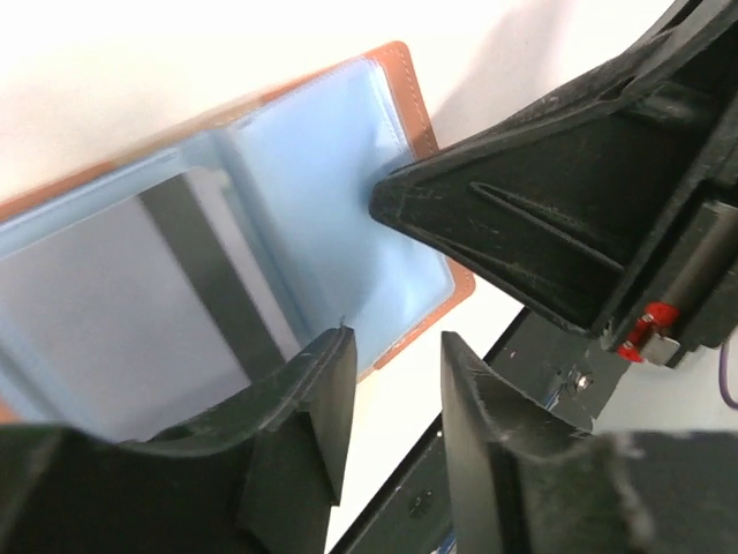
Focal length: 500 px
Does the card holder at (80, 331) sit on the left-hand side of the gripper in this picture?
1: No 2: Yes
2
